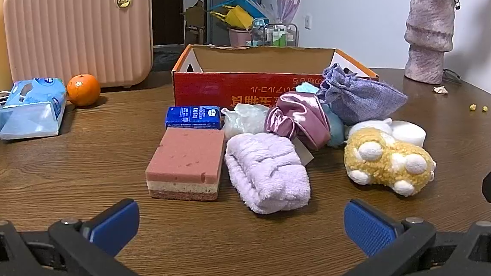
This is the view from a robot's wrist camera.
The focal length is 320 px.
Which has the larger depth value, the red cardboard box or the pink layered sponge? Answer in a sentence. Of the red cardboard box and the pink layered sponge, the more distant from the viewpoint is the red cardboard box.
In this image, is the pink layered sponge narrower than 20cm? yes
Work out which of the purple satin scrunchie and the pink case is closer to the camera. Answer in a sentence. In this photo, of the purple satin scrunchie and the pink case, the one closer to the camera is the purple satin scrunchie.
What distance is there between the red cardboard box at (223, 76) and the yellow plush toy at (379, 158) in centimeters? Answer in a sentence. The actual distance between the red cardboard box at (223, 76) and the yellow plush toy at (379, 158) is close to 25.3cm.
